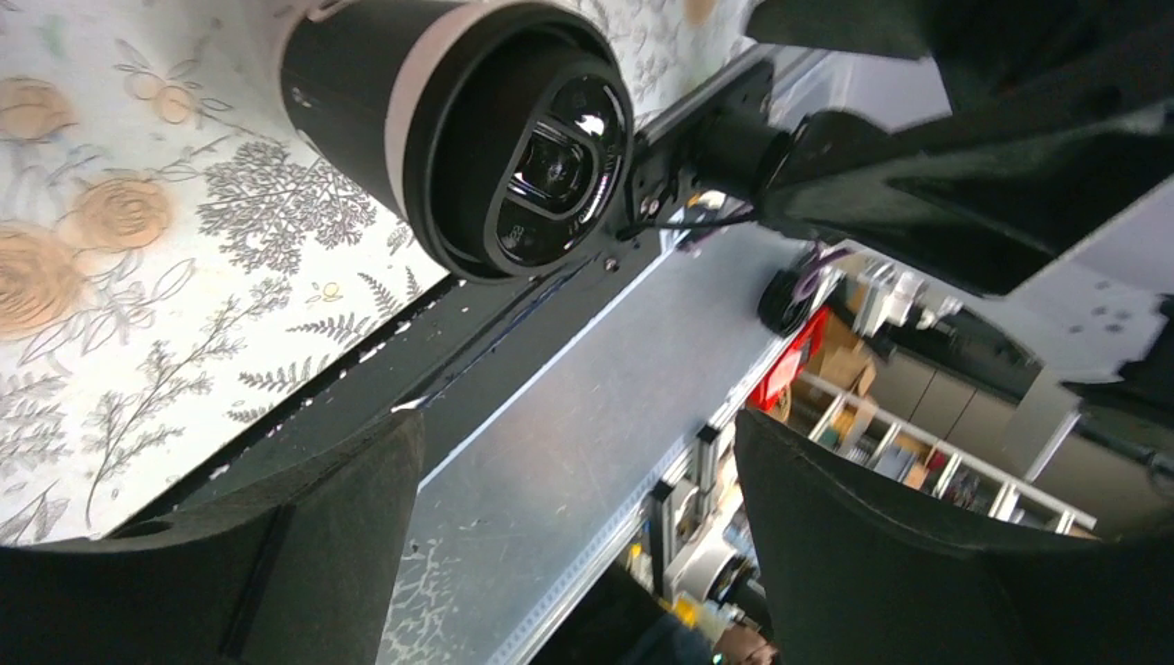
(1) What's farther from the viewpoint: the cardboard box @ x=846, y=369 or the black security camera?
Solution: cardboard box
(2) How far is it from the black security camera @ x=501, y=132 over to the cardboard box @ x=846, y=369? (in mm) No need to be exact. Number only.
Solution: 4332
